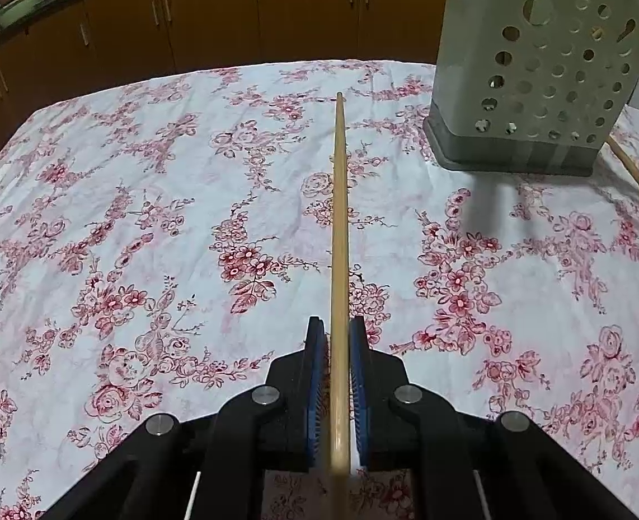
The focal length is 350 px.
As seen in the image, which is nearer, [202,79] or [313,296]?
[313,296]

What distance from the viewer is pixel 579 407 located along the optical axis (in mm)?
104

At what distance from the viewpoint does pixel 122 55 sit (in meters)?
1.10

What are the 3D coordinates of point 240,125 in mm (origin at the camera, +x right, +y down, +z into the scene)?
(-55, -92, 222)

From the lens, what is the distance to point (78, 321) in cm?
13.5

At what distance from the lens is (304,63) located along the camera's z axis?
284 mm

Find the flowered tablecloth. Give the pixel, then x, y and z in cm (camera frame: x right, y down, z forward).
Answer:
[113,242], at (-11.1, -0.8, 16.3)

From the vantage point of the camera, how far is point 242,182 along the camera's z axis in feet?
0.61

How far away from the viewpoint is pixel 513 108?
155 mm

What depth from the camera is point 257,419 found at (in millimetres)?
72

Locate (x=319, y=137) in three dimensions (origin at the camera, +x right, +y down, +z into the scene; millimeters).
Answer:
(-1, -78, 211)

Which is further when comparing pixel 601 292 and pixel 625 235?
pixel 625 235

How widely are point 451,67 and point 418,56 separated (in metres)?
1.27

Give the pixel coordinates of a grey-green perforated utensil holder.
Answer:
(545, 90)

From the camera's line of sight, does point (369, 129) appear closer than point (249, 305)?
No

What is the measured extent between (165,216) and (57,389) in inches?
4.22

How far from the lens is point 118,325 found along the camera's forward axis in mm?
135

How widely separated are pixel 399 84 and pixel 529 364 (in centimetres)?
23.4

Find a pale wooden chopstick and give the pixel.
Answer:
(339,213)

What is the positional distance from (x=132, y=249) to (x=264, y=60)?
51.37 inches
